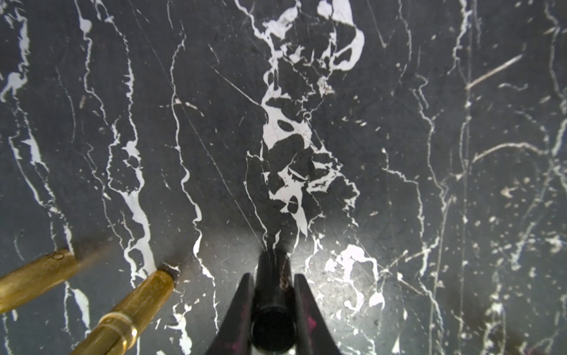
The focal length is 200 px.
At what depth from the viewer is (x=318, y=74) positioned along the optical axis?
0.348 ft

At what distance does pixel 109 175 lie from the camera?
0.12 m

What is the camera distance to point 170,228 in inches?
4.86

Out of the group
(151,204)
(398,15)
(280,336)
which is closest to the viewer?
(280,336)

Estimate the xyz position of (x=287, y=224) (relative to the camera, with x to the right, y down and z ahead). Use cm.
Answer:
(0.6, 2.8, 11.8)

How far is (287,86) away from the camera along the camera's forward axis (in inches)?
4.26

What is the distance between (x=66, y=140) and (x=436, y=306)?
0.24 m

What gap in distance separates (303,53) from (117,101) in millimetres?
109

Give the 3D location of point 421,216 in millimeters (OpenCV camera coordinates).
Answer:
(82, 23, 112)

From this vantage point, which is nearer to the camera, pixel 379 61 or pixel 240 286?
pixel 240 286

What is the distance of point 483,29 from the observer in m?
0.10

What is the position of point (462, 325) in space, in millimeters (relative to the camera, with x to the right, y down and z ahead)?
(111, 85, 118)

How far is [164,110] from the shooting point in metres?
0.12

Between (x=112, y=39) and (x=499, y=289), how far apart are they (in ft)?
0.85

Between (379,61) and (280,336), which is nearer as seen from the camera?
(280,336)

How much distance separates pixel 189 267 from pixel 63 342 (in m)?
0.11

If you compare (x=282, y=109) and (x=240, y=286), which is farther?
(x=282, y=109)

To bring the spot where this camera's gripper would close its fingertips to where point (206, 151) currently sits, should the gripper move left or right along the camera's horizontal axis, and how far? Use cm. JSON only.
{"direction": "left", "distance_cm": 4.1}

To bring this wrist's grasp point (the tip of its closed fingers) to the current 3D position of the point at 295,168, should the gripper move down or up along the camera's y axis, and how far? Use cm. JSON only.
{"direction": "up", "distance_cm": 5.3}

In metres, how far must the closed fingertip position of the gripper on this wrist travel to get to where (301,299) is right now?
0.02

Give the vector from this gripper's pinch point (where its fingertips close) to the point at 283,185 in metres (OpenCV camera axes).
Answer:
(0.003, -0.044, 0.020)

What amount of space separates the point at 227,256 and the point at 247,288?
48mm

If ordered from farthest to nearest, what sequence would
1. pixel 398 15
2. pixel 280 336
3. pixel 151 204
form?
pixel 151 204
pixel 398 15
pixel 280 336

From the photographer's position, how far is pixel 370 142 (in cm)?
10.9

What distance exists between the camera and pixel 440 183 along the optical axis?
10.9 cm

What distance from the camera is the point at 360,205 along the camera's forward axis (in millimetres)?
113

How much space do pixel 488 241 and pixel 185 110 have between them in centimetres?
18.5
